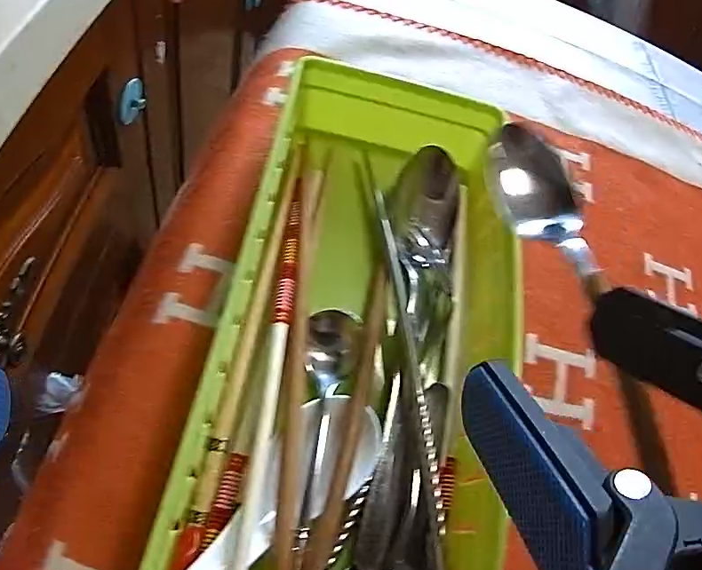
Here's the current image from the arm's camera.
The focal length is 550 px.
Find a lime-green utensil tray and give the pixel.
x=410, y=108
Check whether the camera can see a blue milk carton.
No.
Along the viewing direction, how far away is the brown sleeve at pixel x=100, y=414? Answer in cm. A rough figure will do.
Not in view.
